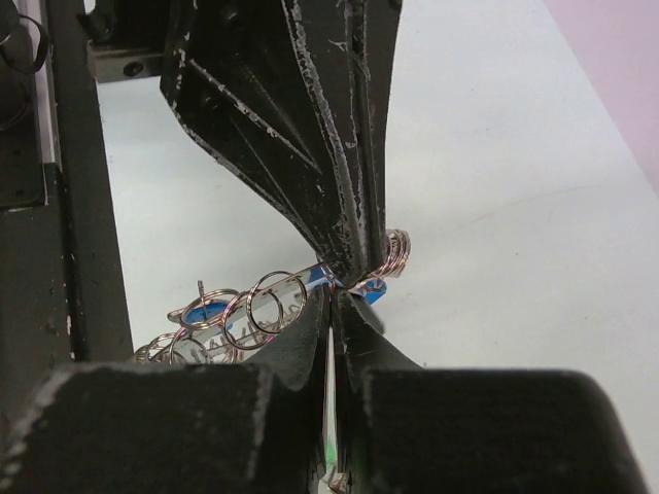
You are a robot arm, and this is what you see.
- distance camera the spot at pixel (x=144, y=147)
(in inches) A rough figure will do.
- 15 inches
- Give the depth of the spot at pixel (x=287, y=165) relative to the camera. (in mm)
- 127 millimeters
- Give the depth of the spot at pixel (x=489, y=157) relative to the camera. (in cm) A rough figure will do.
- 51 centimeters
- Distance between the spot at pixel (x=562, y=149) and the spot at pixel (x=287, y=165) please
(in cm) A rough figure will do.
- 55 centimeters
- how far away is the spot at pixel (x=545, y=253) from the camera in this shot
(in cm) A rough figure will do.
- 48 centimeters
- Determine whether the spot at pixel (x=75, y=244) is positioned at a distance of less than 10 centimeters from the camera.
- no
